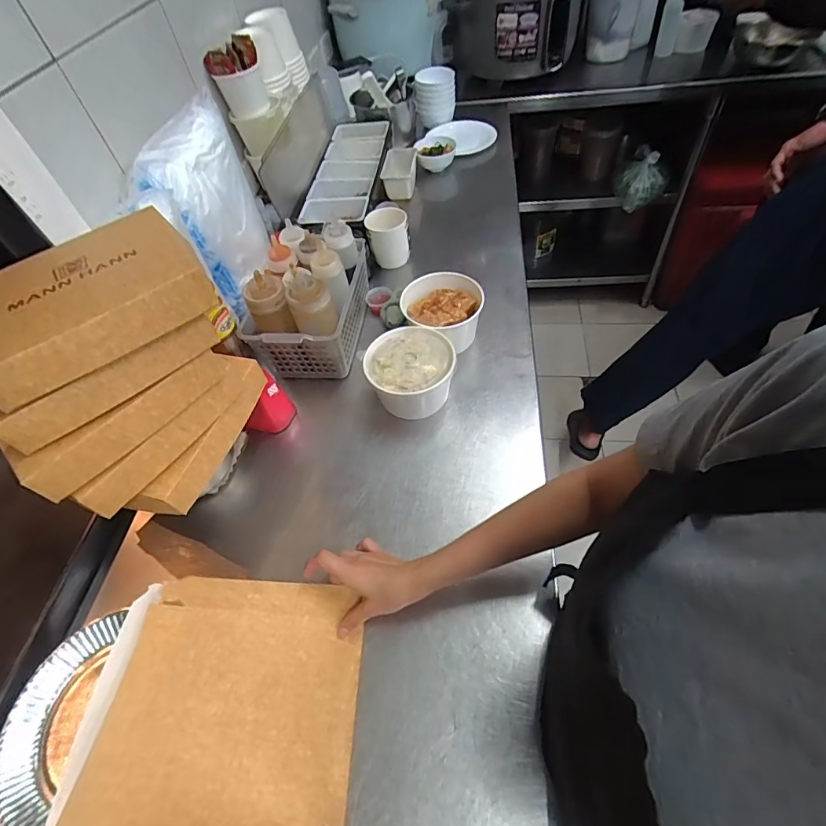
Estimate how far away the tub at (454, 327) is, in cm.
76.2
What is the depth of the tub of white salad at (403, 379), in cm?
68.9
